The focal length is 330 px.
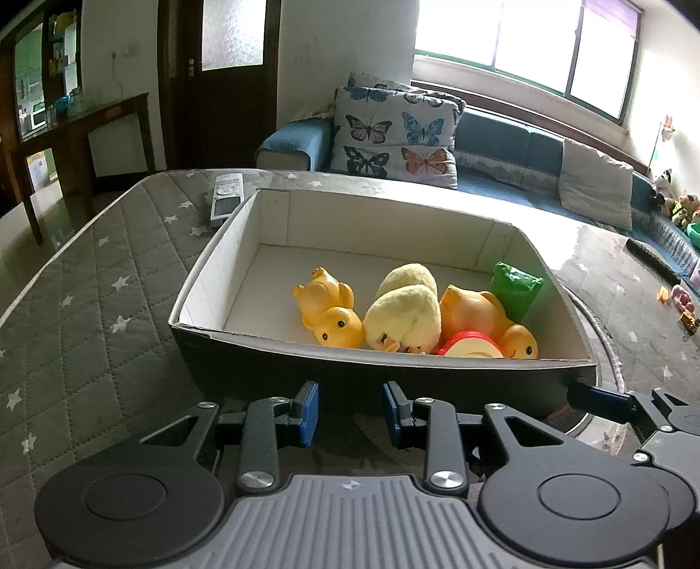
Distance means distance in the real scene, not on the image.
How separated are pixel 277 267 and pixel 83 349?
0.21 m

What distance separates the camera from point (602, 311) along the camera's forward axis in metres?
0.33

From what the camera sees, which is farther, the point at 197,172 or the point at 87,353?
the point at 197,172

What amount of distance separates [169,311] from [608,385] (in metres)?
0.44

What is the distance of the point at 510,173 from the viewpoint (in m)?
1.61

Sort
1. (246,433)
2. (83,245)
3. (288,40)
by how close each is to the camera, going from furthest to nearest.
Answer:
(288,40) > (83,245) > (246,433)

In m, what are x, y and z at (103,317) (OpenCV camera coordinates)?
(-0.246, 0.010, 0.252)

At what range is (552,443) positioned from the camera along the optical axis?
69 mm

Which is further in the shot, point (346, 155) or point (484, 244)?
point (346, 155)

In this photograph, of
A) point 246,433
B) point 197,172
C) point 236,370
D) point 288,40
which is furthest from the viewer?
point 288,40

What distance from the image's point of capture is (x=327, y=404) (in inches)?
8.02

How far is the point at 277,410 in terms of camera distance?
4.09 inches

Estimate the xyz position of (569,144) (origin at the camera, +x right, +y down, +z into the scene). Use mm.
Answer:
(1292, -971, 1448)

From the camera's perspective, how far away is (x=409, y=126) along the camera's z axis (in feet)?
4.47

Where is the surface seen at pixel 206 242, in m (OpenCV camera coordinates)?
(-0.172, -0.076, 0.351)

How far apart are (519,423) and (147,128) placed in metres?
2.54

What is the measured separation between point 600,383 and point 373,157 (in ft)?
4.59

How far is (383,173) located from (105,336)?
1.39 m

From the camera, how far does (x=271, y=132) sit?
5.823ft

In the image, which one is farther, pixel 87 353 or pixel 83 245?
pixel 83 245

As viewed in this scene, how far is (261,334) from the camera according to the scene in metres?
0.25

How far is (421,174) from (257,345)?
1.45 meters

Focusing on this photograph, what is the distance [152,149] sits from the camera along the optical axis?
1819mm
